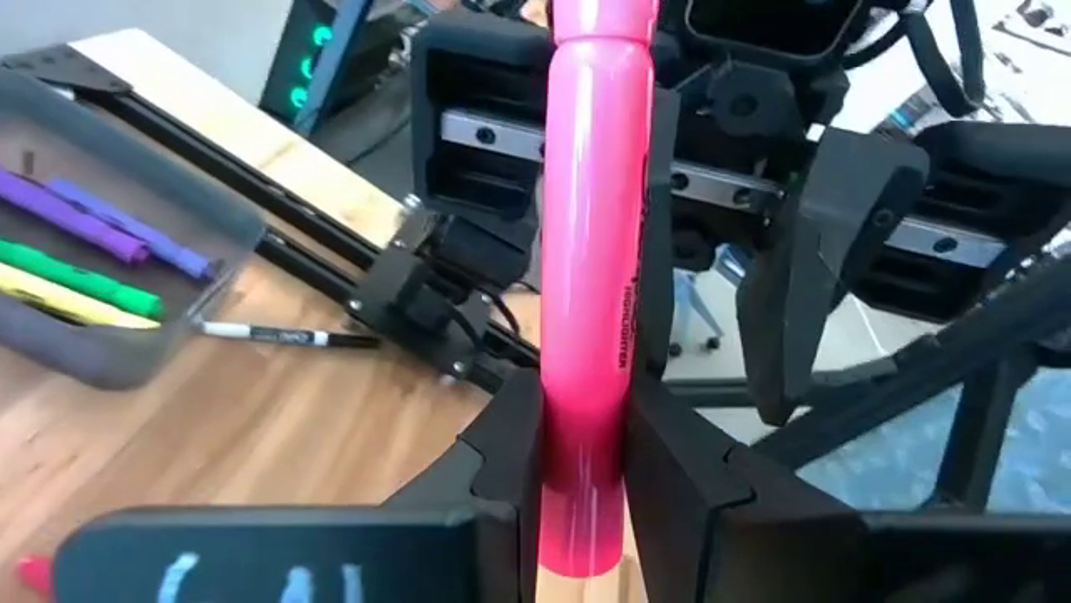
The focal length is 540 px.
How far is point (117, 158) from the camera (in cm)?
42.8
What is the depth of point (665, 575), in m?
0.074
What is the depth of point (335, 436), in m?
0.412
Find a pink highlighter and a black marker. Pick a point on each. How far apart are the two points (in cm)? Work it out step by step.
Pink highlighter: at (599, 92), depth: about 8.7 cm
Black marker: at (221, 329), depth: about 40.8 cm
Gap in the image plane: about 25.5 cm
Depth gap = 40.8 - 8.7 = 32.1 cm
Total distance = sqrt(gap in the image plane^2 + depth gap^2) = sqrt(25.5^2 + 32.1^2) = 41.0 cm
